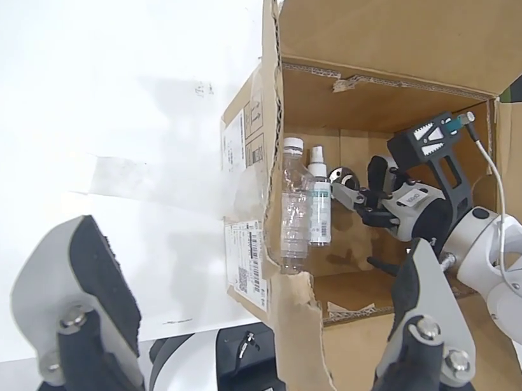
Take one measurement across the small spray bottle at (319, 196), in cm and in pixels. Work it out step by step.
Real size ≈ 13.7 cm
Edges: (318, 145), (321, 245)
Apparent size = √((321 − 318)² + (245 − 145)²) = 100 px
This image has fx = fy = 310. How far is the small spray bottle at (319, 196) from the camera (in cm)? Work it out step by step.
Depth = focal length × real size / apparent size = 310 × 13.7 / 100 = 42.5 cm
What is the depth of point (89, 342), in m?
0.073
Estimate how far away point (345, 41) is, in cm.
25.9
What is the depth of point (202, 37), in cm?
38.8
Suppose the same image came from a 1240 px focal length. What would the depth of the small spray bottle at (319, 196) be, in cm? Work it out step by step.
Depth = focal length × real size / apparent size = 1240 × 13.7 / 100 = 169.9 cm
